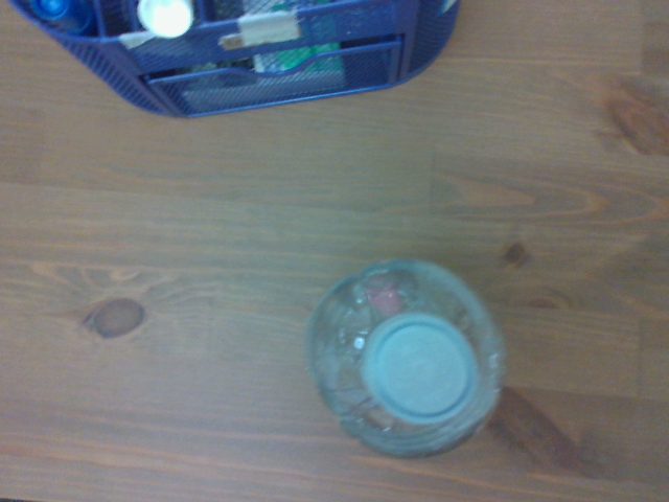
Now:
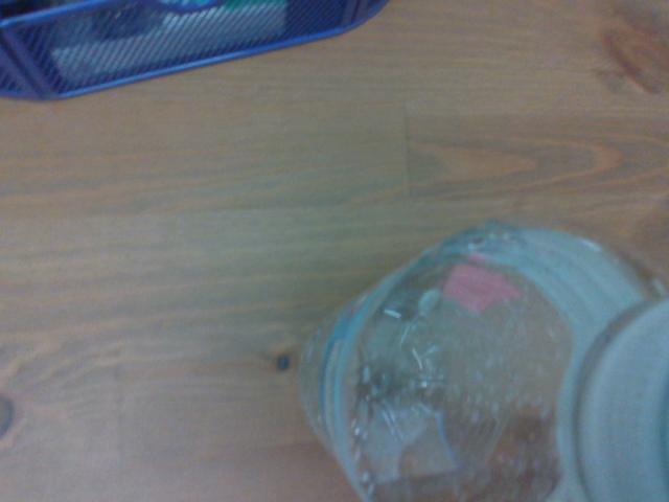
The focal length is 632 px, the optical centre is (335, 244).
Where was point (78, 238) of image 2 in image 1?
[197, 211]
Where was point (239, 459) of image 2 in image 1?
[280, 373]
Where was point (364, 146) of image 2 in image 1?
[400, 171]
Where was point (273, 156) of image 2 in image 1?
[333, 170]
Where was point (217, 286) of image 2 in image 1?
[282, 256]
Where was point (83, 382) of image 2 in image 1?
[188, 304]
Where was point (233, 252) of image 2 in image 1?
[296, 234]
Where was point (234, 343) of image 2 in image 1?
[287, 296]
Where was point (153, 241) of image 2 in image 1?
[244, 219]
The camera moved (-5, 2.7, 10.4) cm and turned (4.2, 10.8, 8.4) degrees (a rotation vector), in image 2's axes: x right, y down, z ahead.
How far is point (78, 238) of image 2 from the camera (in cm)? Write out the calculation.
Match in image 1: (197, 211)
Lens distortion: small
With the camera's turn undone = (197, 211) rotated by (-4.2, -10.8, -8.4) degrees = (65, 288)
Shift in y = 288 - 238 = 50 px
Pixels from centre = 288 - 244 = 44 px
Depth = (focal length * move down - pixels from centre * move ahead) / shift = (632 * 2.7 - 44 * 10.4) / 50 = (1706.4 - 457.6) / 50 = 1248.8 / 50 = 25.0 cm
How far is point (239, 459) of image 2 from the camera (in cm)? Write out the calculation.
Match in image 1: (280, 373)
Lens distortion: small
With the camera's turn undone = (280, 373) rotated by (-4.2, -10.8, -8.4) degrees = (179, 443)
Shift in x = 179 - 239 = -60 px
Pixels from centre = 179 - 335 = -156 px
Depth = (focal length * move right - pixels from centre * move ahead) / shift = (632 * (-5) - (-156) * 10.4) / (-60) = (-3160 - (-1622.4)) / (-60) = -1537.6 / (-60) = 25.6 cm
